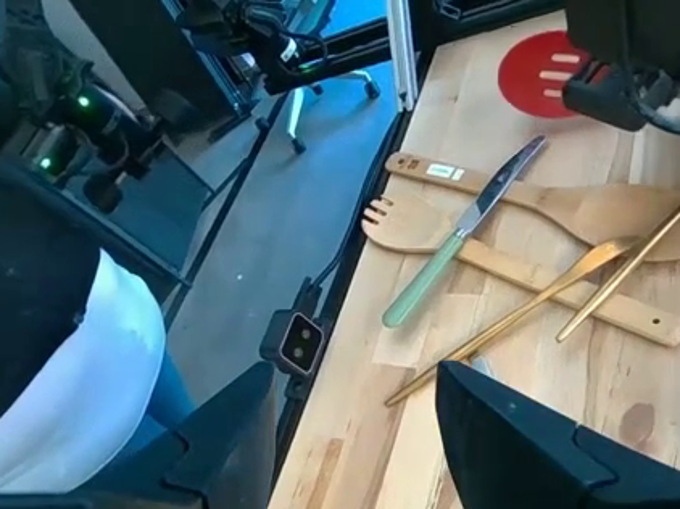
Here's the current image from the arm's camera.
Input: Keeping the smooth oval wooden spoon at (642,218) visible while masking the wooden fork at (393,218), from which side of the image should a card slide in: left or right?
Output: left
Input: Suppose I flip the picture like a mirror. Where does the smooth oval wooden spoon at (642,218) land relative to the small knife at (427,277): right or left?
Output: left
